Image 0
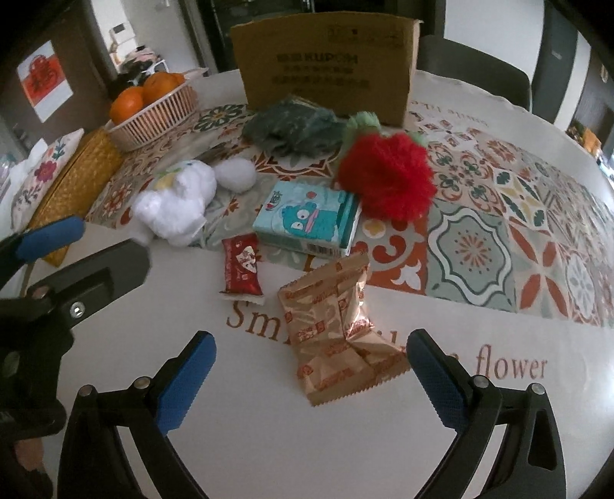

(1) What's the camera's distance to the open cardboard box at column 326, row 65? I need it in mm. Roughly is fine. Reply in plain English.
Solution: The open cardboard box at column 326, row 65 is at a depth of 208 millimeters.
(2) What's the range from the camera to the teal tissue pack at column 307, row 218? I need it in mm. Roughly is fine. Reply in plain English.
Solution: Measured from the camera, the teal tissue pack at column 307, row 218 is 166 millimeters away.
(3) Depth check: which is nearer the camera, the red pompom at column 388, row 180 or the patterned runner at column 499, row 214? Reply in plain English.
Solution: Checking the red pompom at column 388, row 180 against the patterned runner at column 499, row 214, the one with less depth is the red pompom.
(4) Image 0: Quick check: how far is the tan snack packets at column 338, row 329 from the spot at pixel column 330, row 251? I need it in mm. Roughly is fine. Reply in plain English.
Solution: Between the tan snack packets at column 338, row 329 and the spot at pixel column 330, row 251, the distance is 61 millimeters.
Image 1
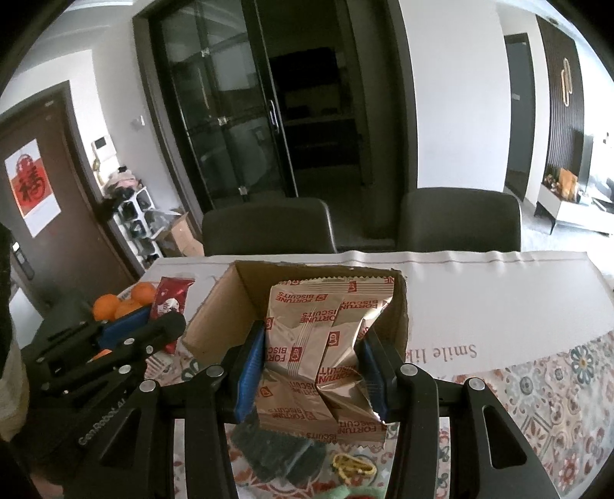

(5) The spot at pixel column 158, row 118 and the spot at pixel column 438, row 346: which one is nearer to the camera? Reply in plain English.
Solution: Of the two, the spot at pixel column 158, row 118 and the spot at pixel column 438, row 346, the one nearest the camera is the spot at pixel column 438, row 346.
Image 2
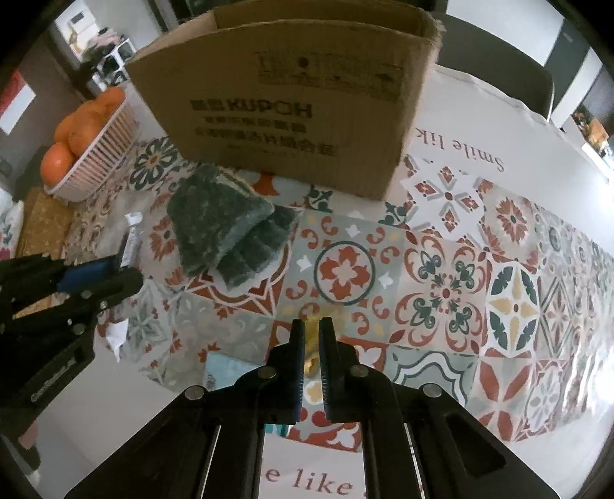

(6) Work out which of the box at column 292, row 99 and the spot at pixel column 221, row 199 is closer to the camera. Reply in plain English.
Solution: Comparing the box at column 292, row 99 and the spot at pixel column 221, row 199, the smaller distance from the camera belongs to the box at column 292, row 99.
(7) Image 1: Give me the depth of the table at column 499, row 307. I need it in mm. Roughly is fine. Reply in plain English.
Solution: The camera is separated from the table at column 499, row 307 by 345 millimeters.
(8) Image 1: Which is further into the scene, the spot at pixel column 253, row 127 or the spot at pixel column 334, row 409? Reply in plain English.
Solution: Ranking the spot at pixel column 253, row 127 and the spot at pixel column 334, row 409 by depth, the farther comes out as the spot at pixel column 253, row 127.
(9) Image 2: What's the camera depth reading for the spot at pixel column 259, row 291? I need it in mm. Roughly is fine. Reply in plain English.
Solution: The camera sees the spot at pixel column 259, row 291 at a depth of 196 millimeters.
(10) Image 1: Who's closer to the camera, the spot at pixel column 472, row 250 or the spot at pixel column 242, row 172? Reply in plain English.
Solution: From the camera's viewpoint, the closer of the spot at pixel column 472, row 250 and the spot at pixel column 242, row 172 is the spot at pixel column 472, row 250.
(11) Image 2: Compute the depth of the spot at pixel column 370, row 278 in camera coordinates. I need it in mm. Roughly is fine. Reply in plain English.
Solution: The range from the camera to the spot at pixel column 370, row 278 is 190 millimeters.
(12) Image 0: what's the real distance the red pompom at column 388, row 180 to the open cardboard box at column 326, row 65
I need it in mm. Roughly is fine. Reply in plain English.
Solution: The distance separating the red pompom at column 388, row 180 and the open cardboard box at column 326, row 65 is roughly 191 millimeters.
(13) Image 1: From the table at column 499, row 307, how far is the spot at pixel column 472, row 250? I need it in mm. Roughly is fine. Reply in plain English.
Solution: As the crow flies, the table at column 499, row 307 to the spot at pixel column 472, row 250 is 200 millimeters.
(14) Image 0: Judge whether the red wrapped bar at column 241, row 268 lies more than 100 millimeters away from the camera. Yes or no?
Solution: Yes
